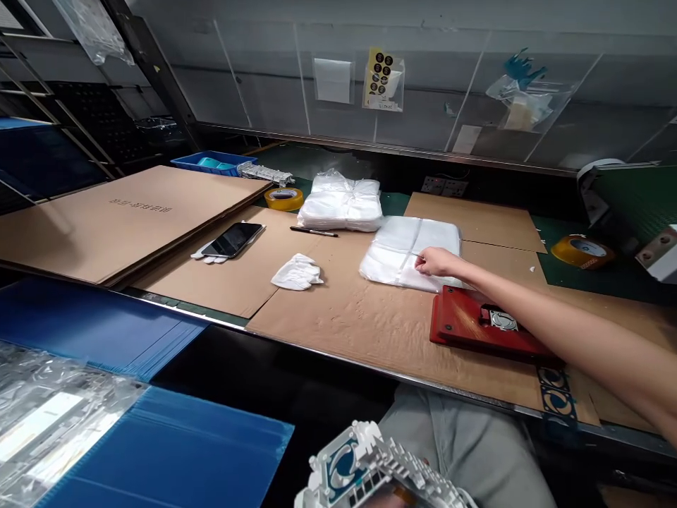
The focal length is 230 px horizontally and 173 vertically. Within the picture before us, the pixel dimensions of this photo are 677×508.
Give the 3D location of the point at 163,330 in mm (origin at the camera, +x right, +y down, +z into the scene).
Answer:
(-316, 186, 462)

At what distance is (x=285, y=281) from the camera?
47.4cm

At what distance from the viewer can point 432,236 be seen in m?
0.58

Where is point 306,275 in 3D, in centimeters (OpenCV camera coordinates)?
(-6.4, 5.8, 47.7)

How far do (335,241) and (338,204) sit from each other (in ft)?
0.47

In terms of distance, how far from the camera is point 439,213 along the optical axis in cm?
67.7

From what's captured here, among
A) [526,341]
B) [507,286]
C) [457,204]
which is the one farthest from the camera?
[457,204]

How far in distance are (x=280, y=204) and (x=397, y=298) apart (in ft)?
1.66

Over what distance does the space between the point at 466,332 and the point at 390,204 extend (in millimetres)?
558

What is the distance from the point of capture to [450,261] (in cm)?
35.5

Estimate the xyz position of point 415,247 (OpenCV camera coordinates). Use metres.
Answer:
(0.193, -0.023, 0.544)

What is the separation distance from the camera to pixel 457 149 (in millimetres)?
602

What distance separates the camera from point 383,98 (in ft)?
1.83

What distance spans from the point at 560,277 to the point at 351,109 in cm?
78.6

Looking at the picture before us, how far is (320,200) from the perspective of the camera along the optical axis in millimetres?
640

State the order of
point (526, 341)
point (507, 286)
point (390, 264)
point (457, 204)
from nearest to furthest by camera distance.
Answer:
1. point (507, 286)
2. point (526, 341)
3. point (390, 264)
4. point (457, 204)

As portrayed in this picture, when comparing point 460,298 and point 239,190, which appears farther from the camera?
point 239,190

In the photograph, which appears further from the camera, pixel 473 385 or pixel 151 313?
pixel 151 313

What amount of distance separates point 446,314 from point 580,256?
469mm

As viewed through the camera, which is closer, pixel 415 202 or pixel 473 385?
pixel 473 385

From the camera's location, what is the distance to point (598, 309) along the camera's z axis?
40.2cm

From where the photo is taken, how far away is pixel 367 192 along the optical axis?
69.2 centimetres

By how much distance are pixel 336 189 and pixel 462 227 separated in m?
0.41
